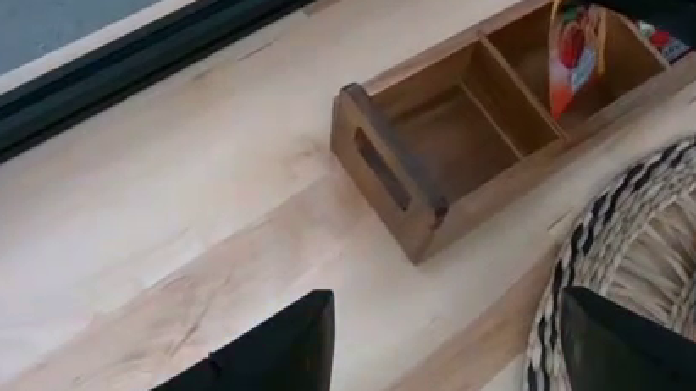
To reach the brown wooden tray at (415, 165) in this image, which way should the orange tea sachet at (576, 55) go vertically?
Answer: down
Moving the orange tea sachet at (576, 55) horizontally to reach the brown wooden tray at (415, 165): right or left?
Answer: left
